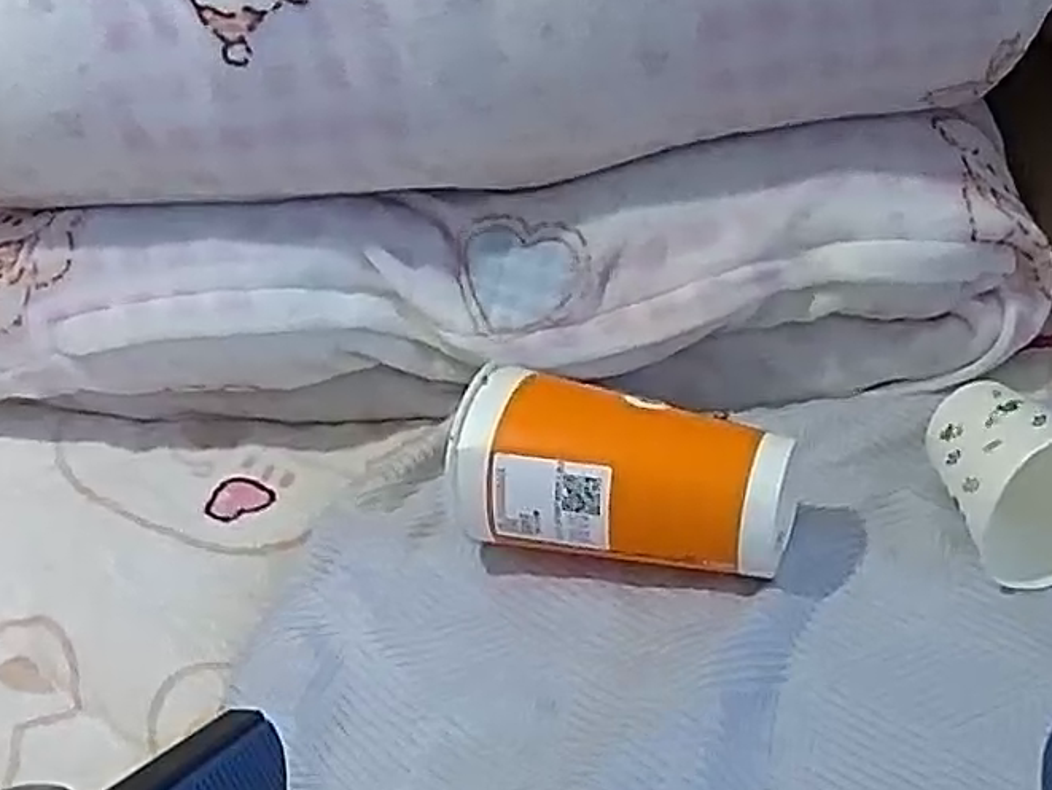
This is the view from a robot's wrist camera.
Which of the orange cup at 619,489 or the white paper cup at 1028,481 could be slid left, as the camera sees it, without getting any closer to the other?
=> The orange cup
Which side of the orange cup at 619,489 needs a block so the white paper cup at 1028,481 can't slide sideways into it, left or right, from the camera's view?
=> Right
